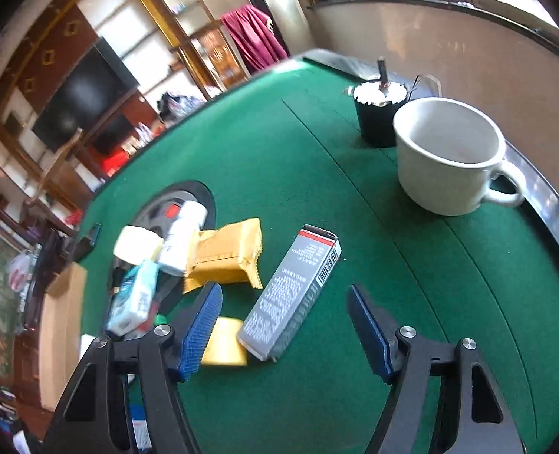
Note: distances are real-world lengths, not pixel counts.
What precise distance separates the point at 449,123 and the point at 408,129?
0.044 metres

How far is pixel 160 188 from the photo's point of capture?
355 millimetres

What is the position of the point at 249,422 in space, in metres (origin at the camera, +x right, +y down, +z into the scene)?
(-0.023, 0.146, 0.123)

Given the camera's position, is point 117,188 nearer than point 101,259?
No

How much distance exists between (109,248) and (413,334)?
17.73 inches

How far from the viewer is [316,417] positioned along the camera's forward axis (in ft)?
0.369

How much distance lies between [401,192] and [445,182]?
62 mm

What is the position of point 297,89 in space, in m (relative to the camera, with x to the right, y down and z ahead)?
(0.032, -0.255, 0.369)

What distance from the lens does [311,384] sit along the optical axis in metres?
0.128

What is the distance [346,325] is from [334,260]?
0.047 meters

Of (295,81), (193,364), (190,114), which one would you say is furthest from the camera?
(190,114)

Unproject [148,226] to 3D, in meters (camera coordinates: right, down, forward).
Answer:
(-0.195, -0.001, 0.303)

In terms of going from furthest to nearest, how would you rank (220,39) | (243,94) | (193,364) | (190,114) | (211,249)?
1. (220,39)
2. (190,114)
3. (243,94)
4. (211,249)
5. (193,364)

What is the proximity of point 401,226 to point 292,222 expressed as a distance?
0.096m

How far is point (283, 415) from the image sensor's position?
12.0cm

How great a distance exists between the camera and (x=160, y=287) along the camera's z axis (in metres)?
0.228

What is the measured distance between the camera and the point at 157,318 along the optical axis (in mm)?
189

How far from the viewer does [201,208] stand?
0.781ft

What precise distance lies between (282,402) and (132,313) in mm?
147

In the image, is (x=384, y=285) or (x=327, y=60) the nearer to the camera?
(x=384, y=285)

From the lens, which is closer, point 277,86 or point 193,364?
point 193,364

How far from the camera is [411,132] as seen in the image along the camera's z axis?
152 mm

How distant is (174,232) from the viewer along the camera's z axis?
0.217 m
